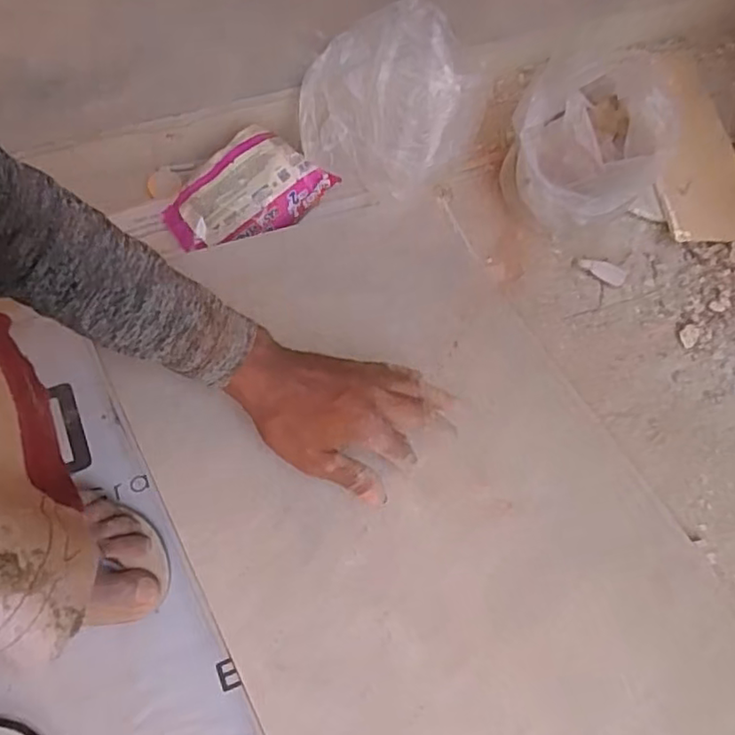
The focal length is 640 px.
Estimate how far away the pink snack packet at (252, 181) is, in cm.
66.2
